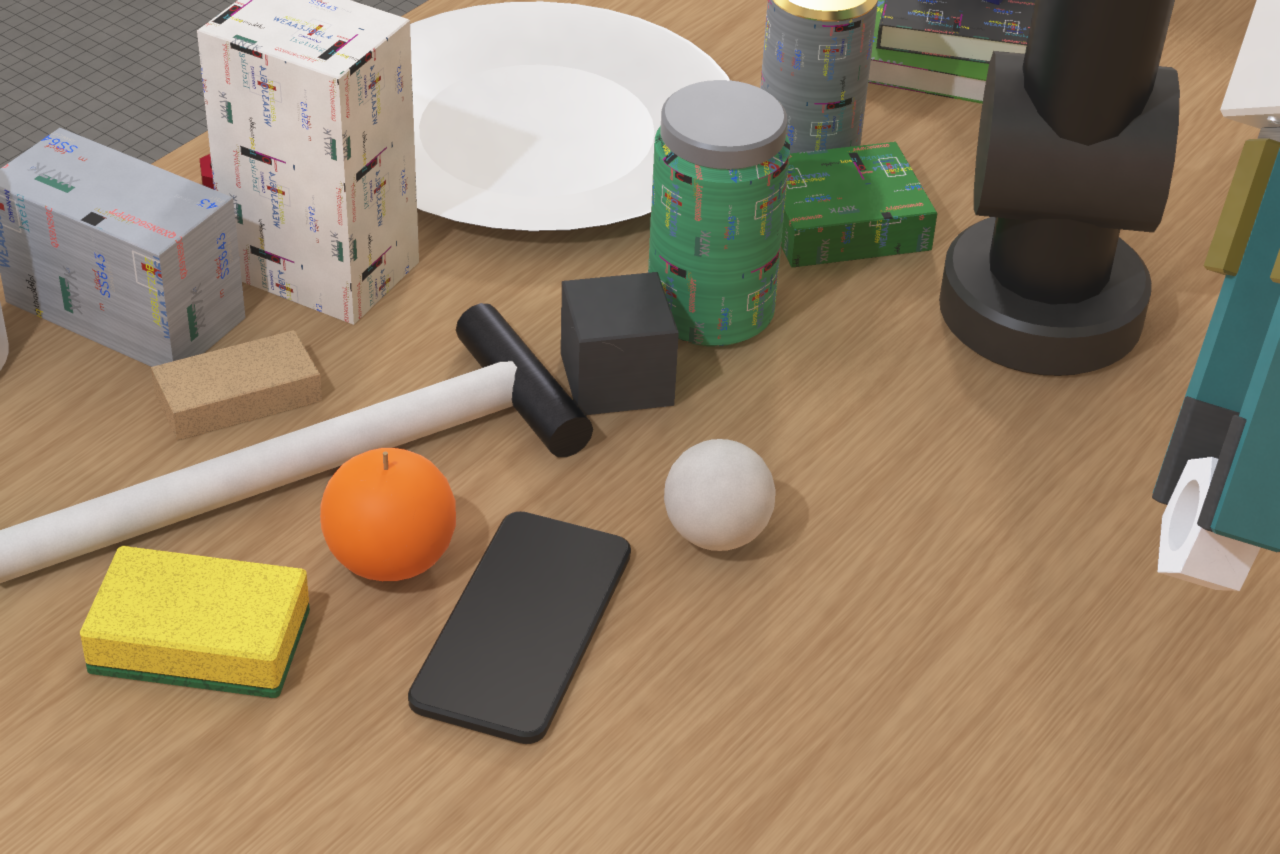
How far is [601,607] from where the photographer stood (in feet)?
3.66

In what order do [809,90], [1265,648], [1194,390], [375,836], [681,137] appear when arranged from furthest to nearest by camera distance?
[809,90] → [681,137] → [1265,648] → [375,836] → [1194,390]

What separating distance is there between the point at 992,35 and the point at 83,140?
591 mm

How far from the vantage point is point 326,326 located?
1.28 m

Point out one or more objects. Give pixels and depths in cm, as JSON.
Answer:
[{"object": "plate", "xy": [542, 112], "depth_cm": 144.8}]

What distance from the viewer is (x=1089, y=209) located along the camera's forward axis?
3.977 ft

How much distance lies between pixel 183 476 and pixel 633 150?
40.7 centimetres

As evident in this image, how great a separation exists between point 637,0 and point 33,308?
50.2 centimetres

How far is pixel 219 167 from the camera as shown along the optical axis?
1.26m

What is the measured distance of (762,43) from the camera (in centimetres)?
152.8

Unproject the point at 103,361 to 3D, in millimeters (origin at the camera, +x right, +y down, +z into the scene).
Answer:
(-299, -36, 1254)

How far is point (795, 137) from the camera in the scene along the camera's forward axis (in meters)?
1.39

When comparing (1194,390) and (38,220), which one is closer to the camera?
(1194,390)

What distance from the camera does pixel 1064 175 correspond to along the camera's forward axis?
1.20 meters

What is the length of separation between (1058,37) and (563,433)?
12.92 inches

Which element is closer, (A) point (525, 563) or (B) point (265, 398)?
(A) point (525, 563)

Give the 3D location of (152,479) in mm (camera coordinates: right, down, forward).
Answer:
(-249, 27, 1149)

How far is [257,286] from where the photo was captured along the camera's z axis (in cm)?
130.6
